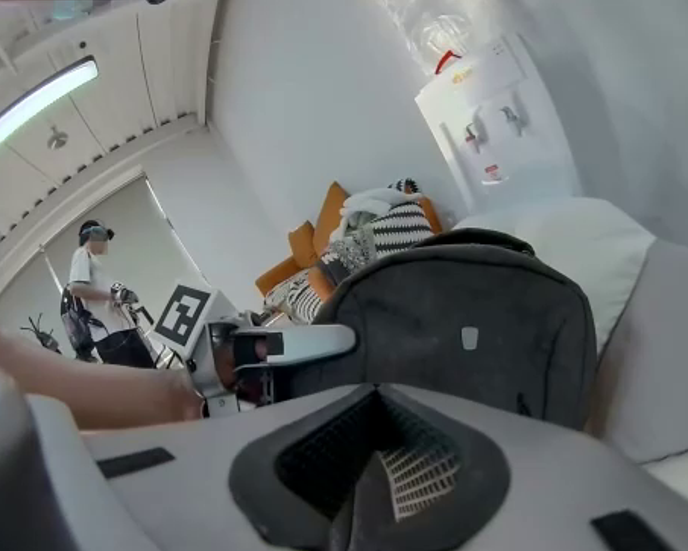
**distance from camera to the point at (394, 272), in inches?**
roughly 7.8 in

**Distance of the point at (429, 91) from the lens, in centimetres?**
roughly 43.8 cm

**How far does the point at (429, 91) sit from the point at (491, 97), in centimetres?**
roughly 15.4 cm

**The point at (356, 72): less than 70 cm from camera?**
no

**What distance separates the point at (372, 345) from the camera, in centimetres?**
roughly 18.8 cm

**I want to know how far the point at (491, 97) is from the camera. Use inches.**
roughly 13.9 in

